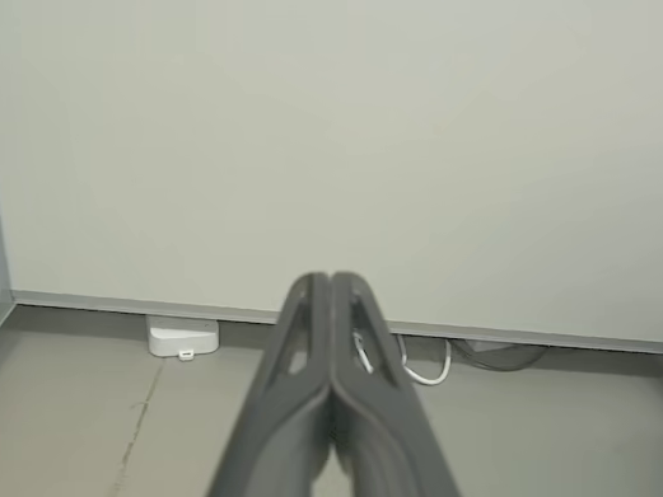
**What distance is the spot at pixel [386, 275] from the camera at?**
approx. 79.9 centimetres

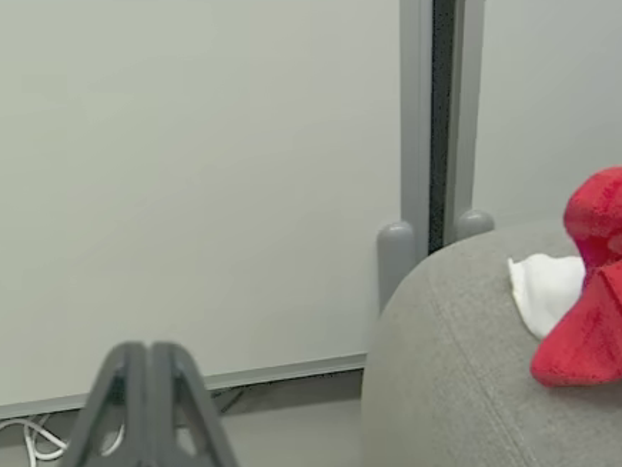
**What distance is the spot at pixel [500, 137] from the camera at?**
approx. 77.1 centimetres

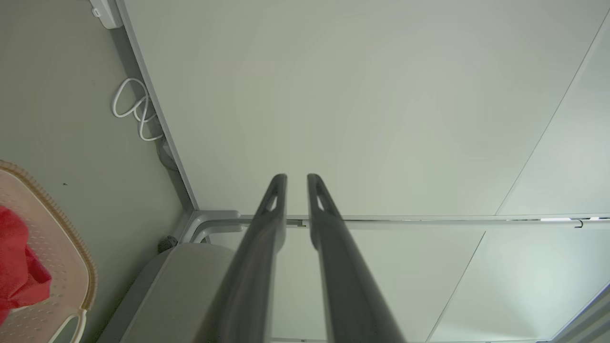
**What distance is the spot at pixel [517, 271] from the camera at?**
approx. 105.1 centimetres

